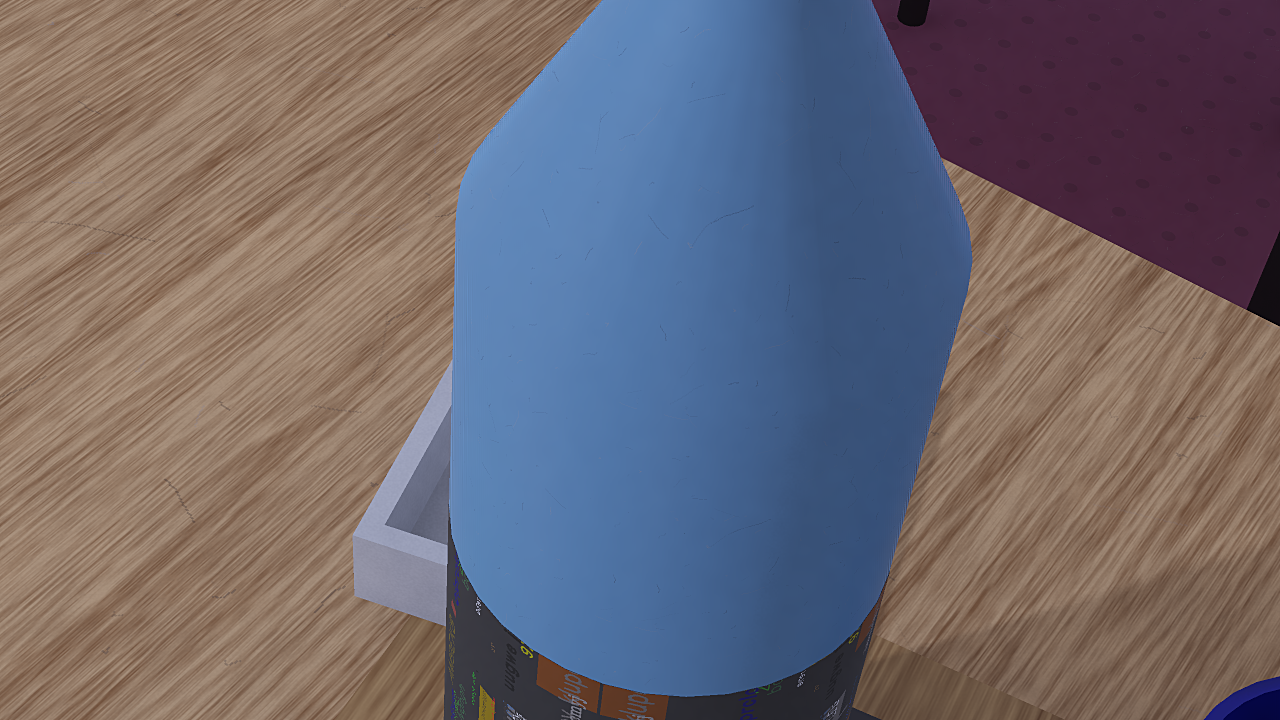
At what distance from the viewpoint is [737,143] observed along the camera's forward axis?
0.307 m

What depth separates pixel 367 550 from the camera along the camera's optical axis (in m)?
0.559

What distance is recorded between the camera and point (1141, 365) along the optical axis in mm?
664

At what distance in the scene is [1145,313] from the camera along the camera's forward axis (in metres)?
0.681

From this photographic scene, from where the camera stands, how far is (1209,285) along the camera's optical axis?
1783 millimetres

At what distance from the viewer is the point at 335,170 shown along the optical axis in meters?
0.696

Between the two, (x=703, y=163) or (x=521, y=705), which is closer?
(x=703, y=163)

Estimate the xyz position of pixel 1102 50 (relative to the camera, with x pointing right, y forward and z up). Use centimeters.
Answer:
(44.9, 200.0, 30.0)

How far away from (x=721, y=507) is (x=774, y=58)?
0.077 meters

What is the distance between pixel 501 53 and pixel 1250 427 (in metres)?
0.292

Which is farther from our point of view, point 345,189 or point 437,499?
point 345,189

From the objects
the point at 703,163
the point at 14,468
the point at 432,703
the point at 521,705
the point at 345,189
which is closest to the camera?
the point at 703,163

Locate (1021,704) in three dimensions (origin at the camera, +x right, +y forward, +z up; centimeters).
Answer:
(10.5, 57.0, -9.5)

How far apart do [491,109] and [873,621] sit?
36.3 centimetres

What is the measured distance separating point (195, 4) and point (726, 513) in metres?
0.474

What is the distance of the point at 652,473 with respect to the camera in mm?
332

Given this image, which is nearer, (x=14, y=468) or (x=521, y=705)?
(x=521, y=705)

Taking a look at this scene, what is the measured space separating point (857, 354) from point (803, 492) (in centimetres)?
2.8

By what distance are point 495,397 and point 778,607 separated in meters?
0.063

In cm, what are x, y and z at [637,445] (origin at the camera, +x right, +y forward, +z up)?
(0.0, 32.8, -1.4)

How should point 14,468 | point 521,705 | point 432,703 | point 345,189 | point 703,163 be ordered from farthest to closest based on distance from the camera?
point 345,189 > point 14,468 > point 432,703 > point 521,705 > point 703,163

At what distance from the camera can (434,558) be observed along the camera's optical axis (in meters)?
0.553

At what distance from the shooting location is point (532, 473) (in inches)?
13.68
